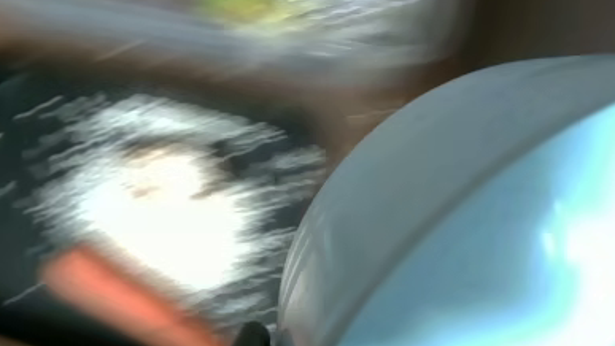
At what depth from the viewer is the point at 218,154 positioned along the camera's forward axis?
357mm

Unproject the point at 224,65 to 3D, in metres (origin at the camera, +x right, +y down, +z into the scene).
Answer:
(-0.059, -0.077, 0.366)

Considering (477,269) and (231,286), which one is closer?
(477,269)

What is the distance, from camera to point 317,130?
35.7 cm

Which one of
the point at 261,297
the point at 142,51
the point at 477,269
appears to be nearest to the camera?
the point at 477,269

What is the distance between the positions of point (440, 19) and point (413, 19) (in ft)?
0.060

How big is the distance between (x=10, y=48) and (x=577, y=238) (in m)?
0.402

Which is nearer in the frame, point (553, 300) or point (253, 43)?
point (553, 300)

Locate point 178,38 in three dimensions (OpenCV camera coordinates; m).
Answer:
(-0.094, -0.098, 0.370)

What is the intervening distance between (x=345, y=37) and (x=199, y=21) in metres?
0.106

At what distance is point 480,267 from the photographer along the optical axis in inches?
5.14

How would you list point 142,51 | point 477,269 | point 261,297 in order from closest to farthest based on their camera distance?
point 477,269, point 261,297, point 142,51

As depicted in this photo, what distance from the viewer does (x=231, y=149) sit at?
14.05 inches

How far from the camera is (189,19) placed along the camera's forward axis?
37.0 centimetres

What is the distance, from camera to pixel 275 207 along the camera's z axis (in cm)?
35.1

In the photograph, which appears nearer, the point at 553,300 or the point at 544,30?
the point at 553,300

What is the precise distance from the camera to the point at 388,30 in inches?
14.14

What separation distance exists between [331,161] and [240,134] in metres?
0.065

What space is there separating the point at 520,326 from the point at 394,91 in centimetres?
24.0

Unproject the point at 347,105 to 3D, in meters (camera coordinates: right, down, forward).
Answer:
(0.027, -0.047, 0.358)

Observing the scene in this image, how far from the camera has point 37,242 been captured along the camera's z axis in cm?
36.0

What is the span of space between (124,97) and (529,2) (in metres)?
0.290

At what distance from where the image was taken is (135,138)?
1.187ft
